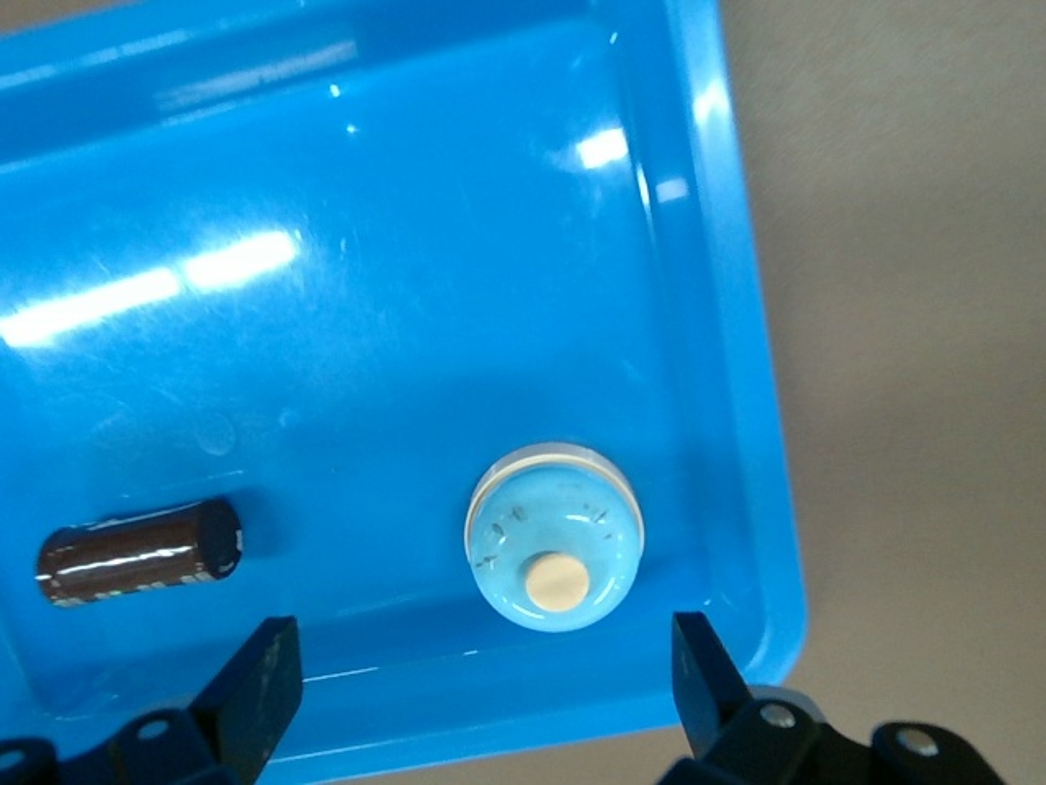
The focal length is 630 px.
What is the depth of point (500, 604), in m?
0.209
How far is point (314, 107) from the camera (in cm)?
20.8
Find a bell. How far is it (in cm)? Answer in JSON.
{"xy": [554, 538], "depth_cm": 20.0}
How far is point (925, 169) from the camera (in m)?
0.209
